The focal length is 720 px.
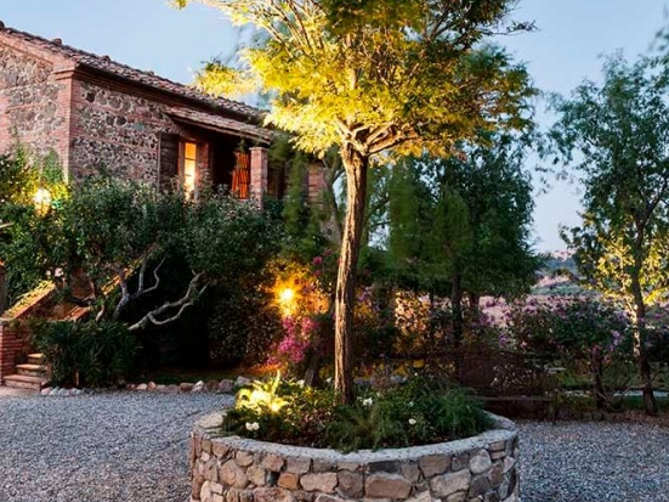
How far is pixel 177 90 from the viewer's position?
16.8 meters

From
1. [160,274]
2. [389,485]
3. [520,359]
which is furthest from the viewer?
[160,274]

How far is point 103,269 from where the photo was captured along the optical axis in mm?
12535

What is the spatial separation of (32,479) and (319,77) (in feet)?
14.2

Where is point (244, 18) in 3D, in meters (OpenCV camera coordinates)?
(-0.77, -1.98, 6.03)

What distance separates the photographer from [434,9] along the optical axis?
6078 millimetres

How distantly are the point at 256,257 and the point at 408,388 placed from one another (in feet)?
25.3

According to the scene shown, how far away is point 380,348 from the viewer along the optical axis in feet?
35.7

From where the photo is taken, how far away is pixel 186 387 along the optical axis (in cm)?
1185

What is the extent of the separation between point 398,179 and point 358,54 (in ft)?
30.1

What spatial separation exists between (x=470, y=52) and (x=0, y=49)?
13467mm

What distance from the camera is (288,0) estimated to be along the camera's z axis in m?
6.09

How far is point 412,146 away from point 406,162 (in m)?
8.51

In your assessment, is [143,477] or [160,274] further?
[160,274]

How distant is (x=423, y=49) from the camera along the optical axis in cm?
564

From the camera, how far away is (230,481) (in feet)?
16.4

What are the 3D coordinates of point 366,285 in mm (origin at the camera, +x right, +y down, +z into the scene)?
(548, 585, 12863)

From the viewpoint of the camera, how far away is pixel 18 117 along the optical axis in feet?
50.5

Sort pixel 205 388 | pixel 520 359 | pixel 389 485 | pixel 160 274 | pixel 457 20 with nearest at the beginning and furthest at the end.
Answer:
pixel 389 485, pixel 457 20, pixel 520 359, pixel 205 388, pixel 160 274

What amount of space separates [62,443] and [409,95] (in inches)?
212

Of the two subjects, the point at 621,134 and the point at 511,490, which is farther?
the point at 621,134

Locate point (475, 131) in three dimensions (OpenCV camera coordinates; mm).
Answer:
(1177, -1005, 6043)

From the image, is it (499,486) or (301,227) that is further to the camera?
(301,227)
